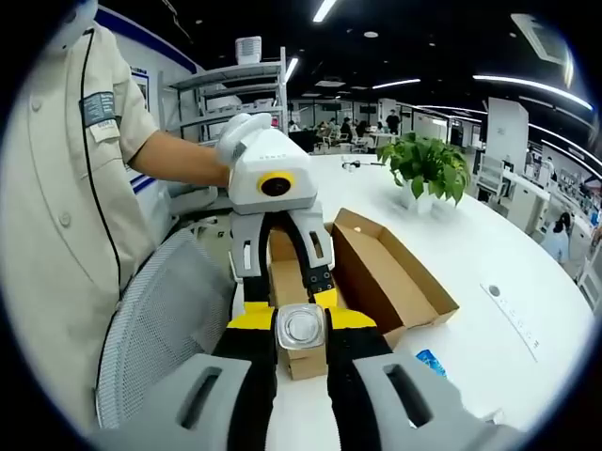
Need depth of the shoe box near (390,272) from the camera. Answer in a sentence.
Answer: The depth is 13.6 inches.
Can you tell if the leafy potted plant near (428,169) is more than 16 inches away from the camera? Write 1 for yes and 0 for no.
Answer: 1
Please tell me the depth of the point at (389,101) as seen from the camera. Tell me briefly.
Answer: Roughly 206.5 inches from the viewpoint.
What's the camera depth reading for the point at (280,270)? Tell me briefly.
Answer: 17.3 inches.
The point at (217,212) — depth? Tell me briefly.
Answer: Looks like 96.4 inches.
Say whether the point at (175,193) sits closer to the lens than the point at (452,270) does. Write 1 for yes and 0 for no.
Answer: 0
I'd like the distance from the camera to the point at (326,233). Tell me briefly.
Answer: 7.1 inches.
